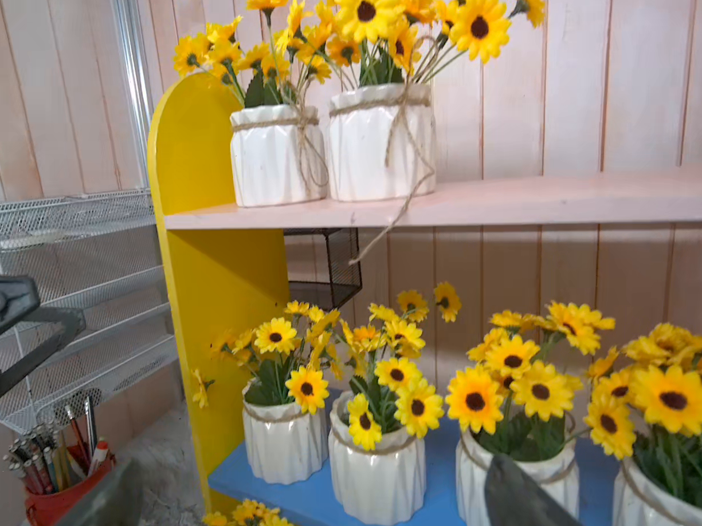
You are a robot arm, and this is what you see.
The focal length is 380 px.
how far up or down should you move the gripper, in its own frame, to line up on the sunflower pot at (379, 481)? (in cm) Down: 23 cm.
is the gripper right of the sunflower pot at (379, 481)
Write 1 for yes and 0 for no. 0
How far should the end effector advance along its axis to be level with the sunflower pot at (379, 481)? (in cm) 16 cm.
